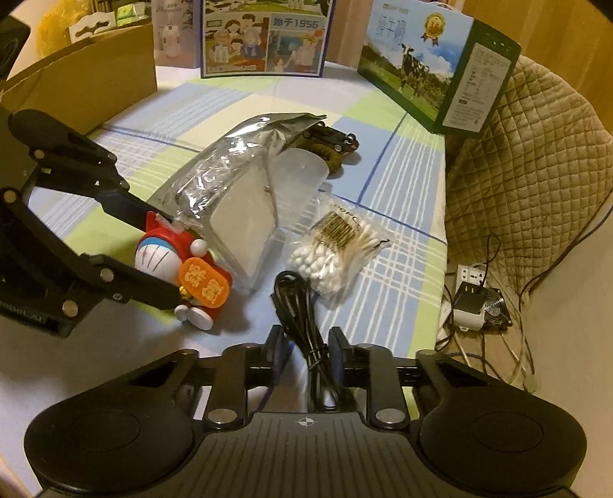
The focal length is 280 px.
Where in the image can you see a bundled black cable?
(299,310)

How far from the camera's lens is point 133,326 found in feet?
0.532

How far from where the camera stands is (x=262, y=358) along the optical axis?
0.098 meters

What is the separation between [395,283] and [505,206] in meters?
0.538

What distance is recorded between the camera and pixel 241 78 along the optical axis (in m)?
0.423

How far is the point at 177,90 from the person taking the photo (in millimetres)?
379

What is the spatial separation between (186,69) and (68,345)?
1.840 ft

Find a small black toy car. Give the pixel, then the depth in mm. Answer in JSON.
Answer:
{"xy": [333, 138], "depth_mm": 286}

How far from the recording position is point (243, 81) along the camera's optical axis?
0.415m

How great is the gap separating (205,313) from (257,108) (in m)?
0.313

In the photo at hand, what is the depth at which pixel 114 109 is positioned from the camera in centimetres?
31.8

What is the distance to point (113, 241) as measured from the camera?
0.200 metres

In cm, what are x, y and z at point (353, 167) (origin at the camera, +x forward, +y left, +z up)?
(29.1, -5.1, 10.5)

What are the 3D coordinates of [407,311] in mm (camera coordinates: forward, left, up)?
(198, -73, -34)

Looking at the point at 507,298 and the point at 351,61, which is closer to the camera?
the point at 351,61

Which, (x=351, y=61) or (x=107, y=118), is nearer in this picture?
(x=107, y=118)

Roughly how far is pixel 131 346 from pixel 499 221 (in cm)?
72.9

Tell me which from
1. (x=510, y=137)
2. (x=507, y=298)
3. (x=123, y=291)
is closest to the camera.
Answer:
(x=123, y=291)

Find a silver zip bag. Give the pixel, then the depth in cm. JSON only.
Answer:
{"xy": [234, 161], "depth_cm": 15.9}

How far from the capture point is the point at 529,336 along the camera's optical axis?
22.70 inches

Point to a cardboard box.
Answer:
(84, 77)
